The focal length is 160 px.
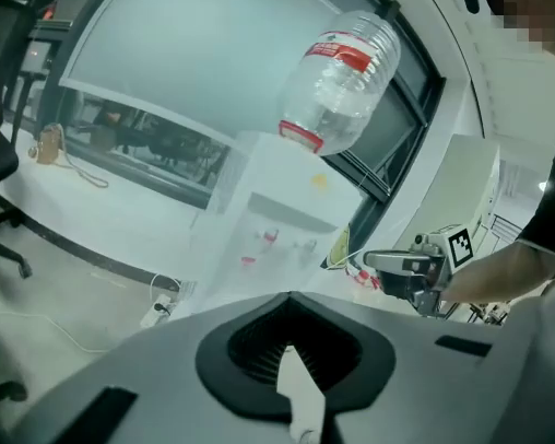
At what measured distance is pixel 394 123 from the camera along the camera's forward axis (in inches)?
42.81

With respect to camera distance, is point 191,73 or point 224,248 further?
point 191,73

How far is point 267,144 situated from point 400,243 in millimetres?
1345

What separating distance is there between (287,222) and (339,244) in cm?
80.1

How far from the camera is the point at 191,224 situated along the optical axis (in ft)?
2.606

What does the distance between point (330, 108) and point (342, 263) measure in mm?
943

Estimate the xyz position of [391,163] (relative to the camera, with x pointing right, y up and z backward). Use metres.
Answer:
(1.054, 0.536, -1.284)

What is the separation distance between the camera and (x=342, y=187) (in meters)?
0.341

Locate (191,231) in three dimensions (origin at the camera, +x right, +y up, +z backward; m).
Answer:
(-0.433, -0.049, -0.785)

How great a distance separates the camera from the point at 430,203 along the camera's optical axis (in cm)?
97.0

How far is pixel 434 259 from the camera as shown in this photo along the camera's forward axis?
7.73 inches

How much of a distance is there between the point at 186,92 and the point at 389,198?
166.1 cm

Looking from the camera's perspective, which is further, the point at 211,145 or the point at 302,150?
the point at 211,145

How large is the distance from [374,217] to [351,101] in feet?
4.246

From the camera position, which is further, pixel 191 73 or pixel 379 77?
pixel 191 73

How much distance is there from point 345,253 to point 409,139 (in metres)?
1.232

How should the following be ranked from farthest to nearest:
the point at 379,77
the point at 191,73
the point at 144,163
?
the point at 144,163, the point at 191,73, the point at 379,77

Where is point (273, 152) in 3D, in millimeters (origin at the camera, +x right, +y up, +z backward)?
(-7, 115, -259)

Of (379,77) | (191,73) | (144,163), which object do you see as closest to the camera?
(379,77)

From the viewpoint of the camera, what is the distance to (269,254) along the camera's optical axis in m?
0.388

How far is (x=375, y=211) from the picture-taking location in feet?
4.474

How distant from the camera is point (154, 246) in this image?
2.325ft

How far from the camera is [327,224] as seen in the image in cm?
36.8
